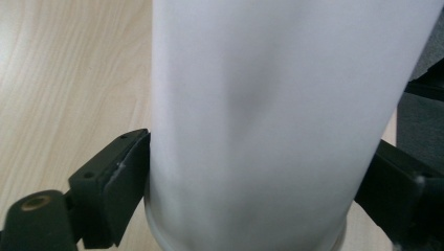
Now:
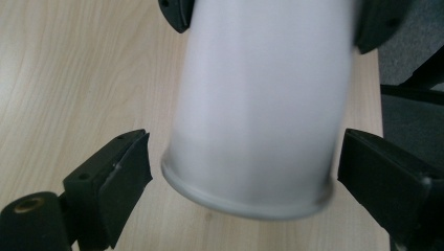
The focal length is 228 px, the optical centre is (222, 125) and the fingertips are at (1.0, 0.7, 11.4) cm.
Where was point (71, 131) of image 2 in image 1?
[70, 109]
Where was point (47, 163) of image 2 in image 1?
[44, 142]
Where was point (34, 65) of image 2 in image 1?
[31, 36]
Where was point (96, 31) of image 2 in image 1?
[99, 3]
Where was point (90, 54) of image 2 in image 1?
[92, 28]
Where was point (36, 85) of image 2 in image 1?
[33, 57]
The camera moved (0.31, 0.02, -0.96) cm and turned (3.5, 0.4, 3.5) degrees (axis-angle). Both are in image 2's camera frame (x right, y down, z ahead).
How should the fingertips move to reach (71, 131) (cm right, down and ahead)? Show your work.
In image 1: (70, 109)
Lens distortion: small
With the camera's turn undone = (70, 109) rotated by (-3.5, -0.4, -3.5) degrees = (68, 132)
Parallax in x = 68 − 71 = -3 px, too small to triangulate
Depth ≈ 20.9 cm
Right of the camera = (x − centre x) × depth / focal length = (71 − 222) × 20.9 / 228 = -13.8 cm
Down from the camera = (y − centre y) × depth / focal length = (131 − 125) × 20.9 / 228 = 0.5 cm
Offset = (right, down, depth) − fingertips = (-13.8, 0.5, 20.9) − (1.0, 0.7, 11.4) = (-14.8, -0.2, 9.5) cm
Would closing now pinch that exact spot? no
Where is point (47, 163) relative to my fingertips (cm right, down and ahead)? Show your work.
In image 1: (44, 142)
Lens distortion: small
With the camera's turn undone = (44, 142) rotated by (-3.5, -0.4, -3.5) degrees = (42, 167)
Parallax in x = 42 − 47 = -5 px, too small to triangulate
Depth ≈ 20.1 cm
Right of the camera ≈ -15.6 cm
Down from the camera ≈ 3.4 cm
Offset = (right, down, depth) − fingertips = (-15.6, 3.4, 20.1) − (1.0, 0.7, 11.4) = (-16.6, 2.7, 8.7) cm
Would closing now pinch that exact spot? no
